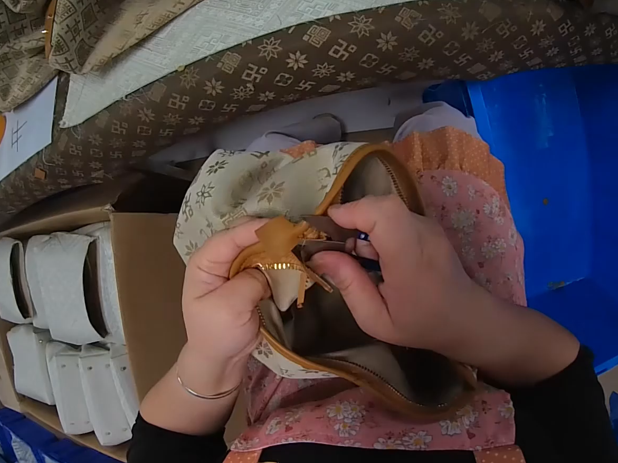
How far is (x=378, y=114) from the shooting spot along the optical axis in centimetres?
81.2

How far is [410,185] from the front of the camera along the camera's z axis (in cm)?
24.5

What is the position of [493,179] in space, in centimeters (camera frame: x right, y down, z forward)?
(24.6, -6.6, 37.7)

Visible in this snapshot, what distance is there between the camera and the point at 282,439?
206 millimetres

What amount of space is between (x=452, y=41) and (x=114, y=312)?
0.73 metres

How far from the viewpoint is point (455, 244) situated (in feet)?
1.23

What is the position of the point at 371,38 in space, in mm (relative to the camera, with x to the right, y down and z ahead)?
(64, -186, 272)

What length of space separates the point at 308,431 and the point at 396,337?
0.340ft

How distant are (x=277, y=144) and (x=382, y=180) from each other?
273 mm

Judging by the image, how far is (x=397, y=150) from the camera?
1.494 ft

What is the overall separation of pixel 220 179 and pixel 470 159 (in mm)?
310

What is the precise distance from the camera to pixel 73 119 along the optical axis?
337mm

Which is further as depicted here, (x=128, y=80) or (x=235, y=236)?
(x=128, y=80)

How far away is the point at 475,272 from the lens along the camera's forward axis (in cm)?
36.0

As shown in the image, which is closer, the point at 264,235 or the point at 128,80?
the point at 264,235

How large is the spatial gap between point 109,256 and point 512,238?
2.340ft

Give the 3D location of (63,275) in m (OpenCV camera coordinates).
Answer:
(-0.539, 0.103, 0.563)

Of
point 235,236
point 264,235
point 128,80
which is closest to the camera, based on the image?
point 264,235

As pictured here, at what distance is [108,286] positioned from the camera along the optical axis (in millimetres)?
581

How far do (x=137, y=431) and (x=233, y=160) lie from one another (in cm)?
31.0

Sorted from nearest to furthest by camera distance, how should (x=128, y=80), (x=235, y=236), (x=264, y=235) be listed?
(x=264, y=235), (x=235, y=236), (x=128, y=80)

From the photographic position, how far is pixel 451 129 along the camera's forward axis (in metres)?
0.38
